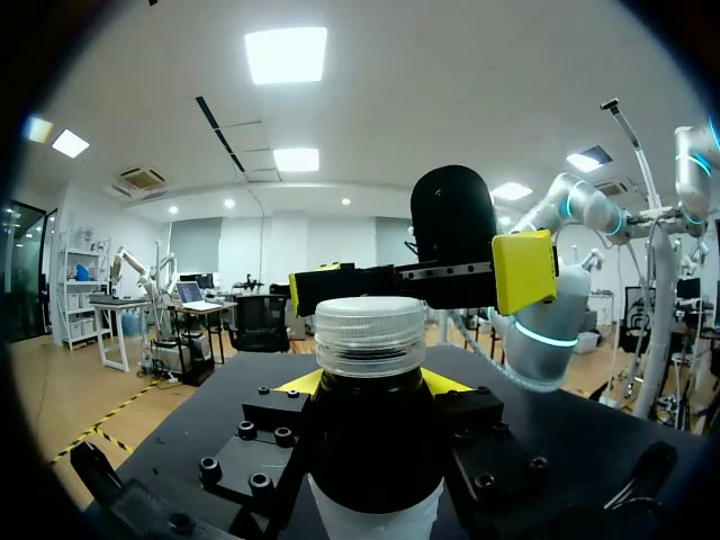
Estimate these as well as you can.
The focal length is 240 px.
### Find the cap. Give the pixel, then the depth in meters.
(370, 334), 0.08 m

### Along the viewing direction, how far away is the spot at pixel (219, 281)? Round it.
3.22 m

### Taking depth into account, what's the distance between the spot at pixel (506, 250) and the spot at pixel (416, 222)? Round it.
0.15 m

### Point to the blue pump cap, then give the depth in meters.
not in view

